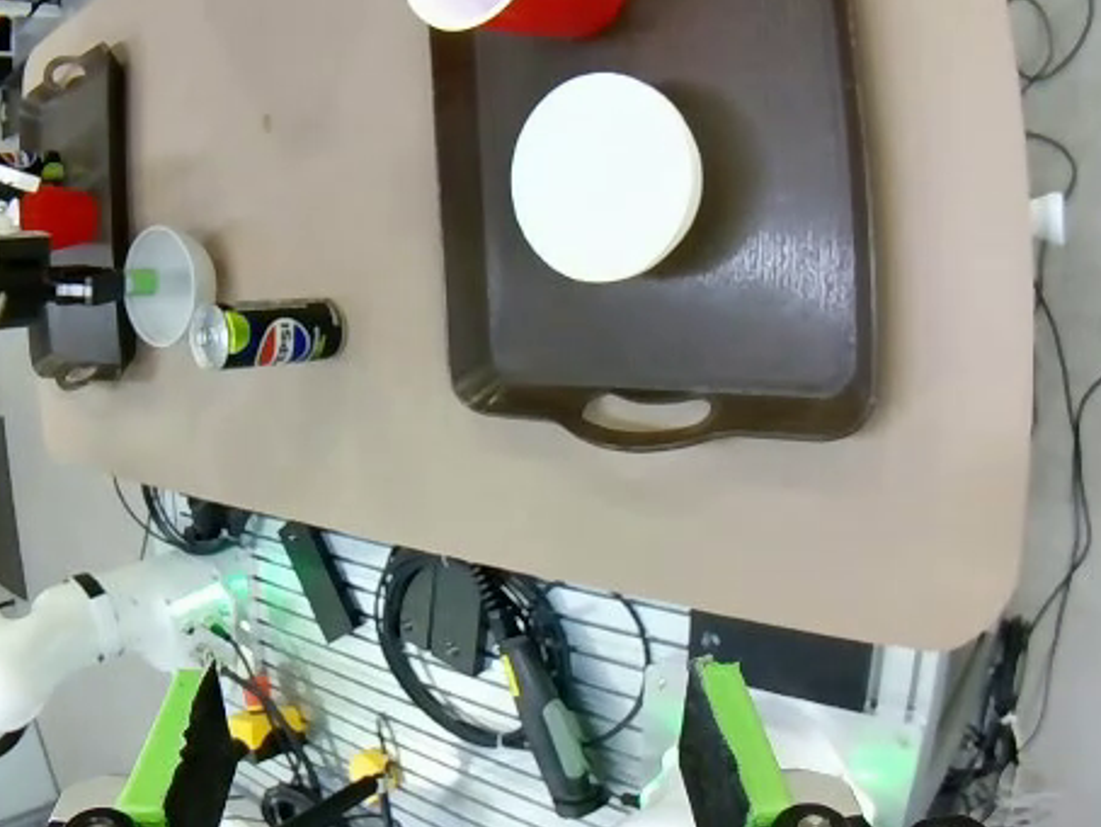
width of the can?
about 4.5 centimeters
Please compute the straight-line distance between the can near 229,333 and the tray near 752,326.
about 36.1 centimeters
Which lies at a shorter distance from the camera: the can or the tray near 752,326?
the tray
